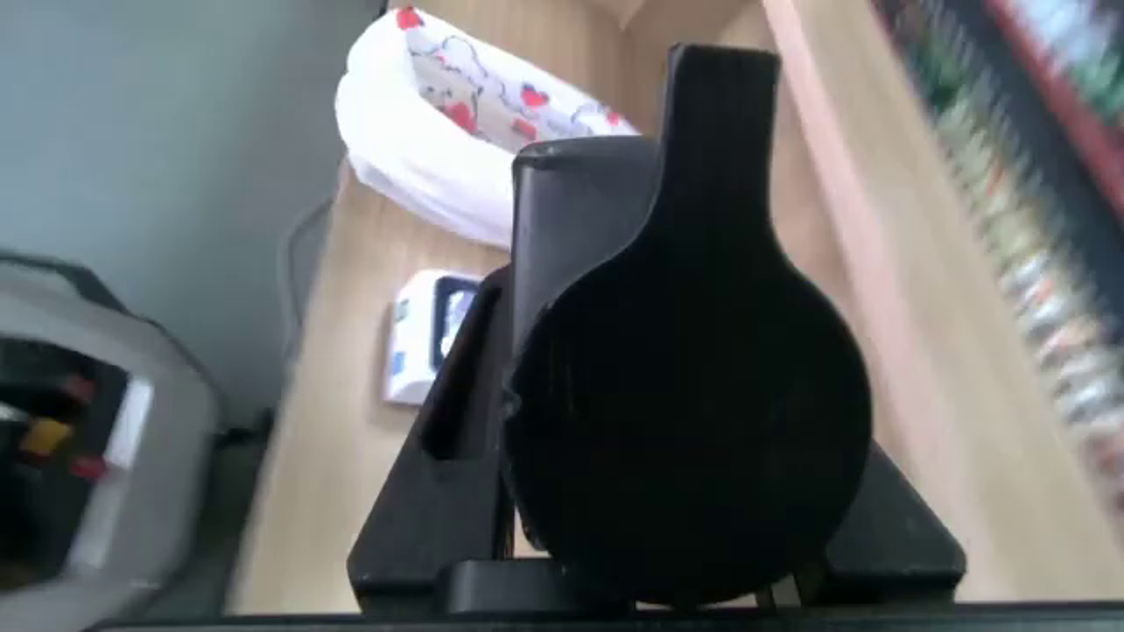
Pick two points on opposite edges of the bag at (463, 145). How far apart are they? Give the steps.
Real span: about 17.4 cm
Opposite edges: (425, 217), (512, 54)
Apparent span = sqrt((512 - 425)^2 + (217 - 54)^2) = 185 px
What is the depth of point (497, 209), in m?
0.509
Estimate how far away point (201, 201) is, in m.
1.150
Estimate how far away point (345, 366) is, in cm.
42.7
